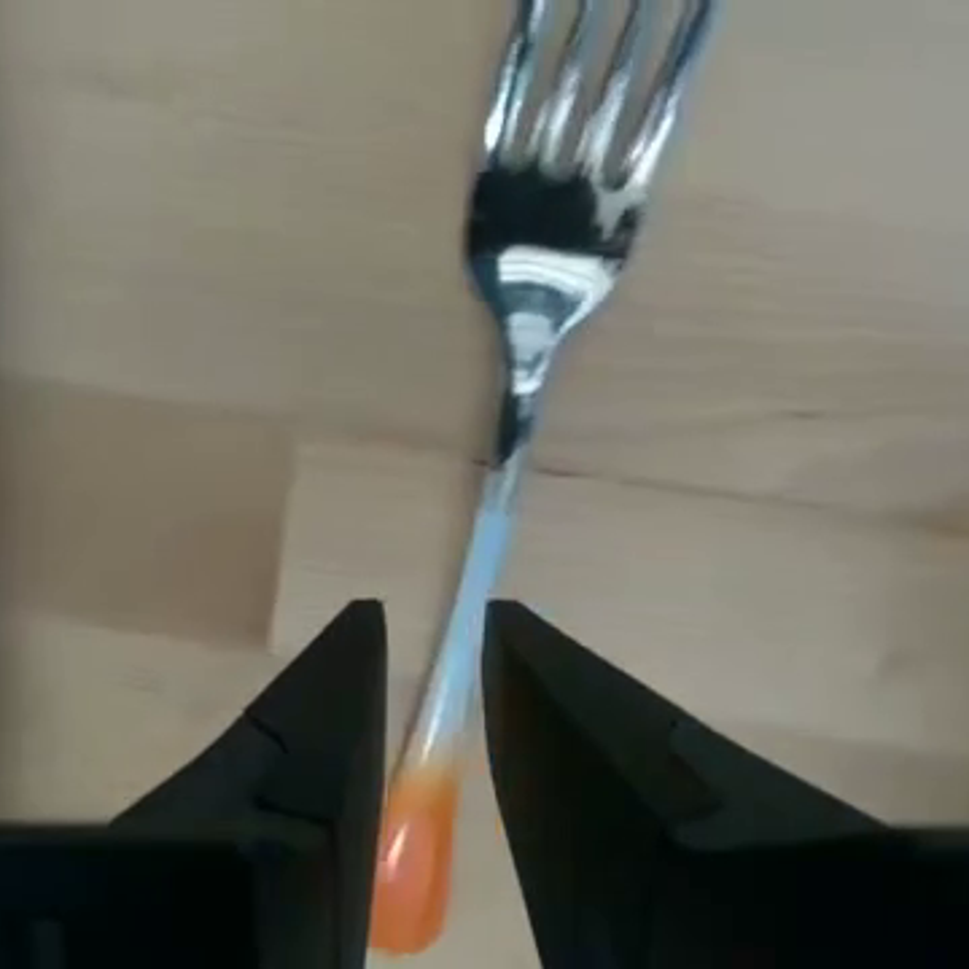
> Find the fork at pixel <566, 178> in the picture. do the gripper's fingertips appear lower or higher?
The gripper's fingertips are lower in the picture.
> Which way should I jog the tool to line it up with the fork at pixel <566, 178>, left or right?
Horizontally, the fork at pixel <566, 178> is offset from the gripper to the right.
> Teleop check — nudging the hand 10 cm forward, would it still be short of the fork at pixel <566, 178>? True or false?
false
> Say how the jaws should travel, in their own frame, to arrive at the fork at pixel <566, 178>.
Measured from the fingertips in the tool frame, the fork at pixel <566, 178> lies 2.2 cm to the right, 5.3 cm up and 5.4 cm forward.
